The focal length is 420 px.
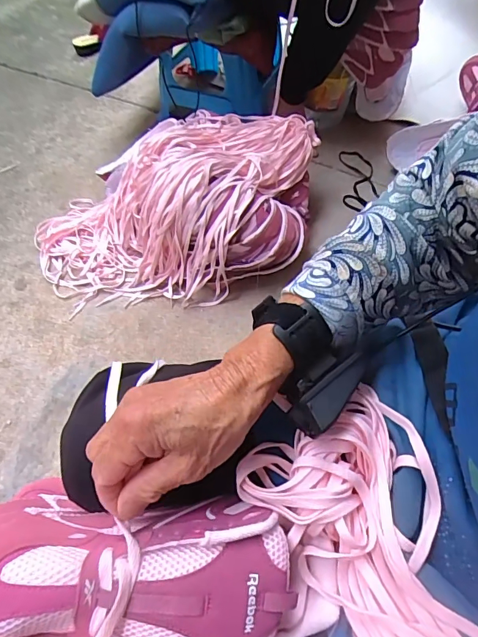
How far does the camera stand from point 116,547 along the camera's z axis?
271 millimetres

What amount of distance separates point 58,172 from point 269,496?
1.113 m

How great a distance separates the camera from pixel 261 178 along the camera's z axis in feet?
2.783

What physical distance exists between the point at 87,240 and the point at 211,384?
2.605 ft

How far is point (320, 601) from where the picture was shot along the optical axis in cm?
30.4

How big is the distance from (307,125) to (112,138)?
608 millimetres

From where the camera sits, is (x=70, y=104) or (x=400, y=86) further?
(x=70, y=104)

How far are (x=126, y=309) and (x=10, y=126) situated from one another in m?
0.760

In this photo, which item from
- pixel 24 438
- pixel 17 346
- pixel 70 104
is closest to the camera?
pixel 24 438

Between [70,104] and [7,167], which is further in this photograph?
[70,104]

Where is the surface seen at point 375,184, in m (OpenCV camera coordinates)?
(0.350, -0.344, 1.088)

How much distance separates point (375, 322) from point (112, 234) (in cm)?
76.7

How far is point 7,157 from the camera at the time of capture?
116.9 centimetres

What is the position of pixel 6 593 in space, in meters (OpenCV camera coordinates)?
(-0.133, 0.158, 0.242)

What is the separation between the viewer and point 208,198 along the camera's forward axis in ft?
2.566

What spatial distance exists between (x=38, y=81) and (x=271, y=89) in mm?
798

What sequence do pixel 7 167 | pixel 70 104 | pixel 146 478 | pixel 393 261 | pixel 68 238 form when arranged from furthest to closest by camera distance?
pixel 70 104
pixel 7 167
pixel 68 238
pixel 393 261
pixel 146 478

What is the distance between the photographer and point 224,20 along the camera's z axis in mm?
917

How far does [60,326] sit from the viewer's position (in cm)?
87.1

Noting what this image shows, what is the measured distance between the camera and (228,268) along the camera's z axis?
83.8 centimetres

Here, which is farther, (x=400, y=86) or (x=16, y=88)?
(x=16, y=88)

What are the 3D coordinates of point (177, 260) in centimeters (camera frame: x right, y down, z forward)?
(-12.5, -11.9, 86.1)

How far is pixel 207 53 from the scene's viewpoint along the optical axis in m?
1.262
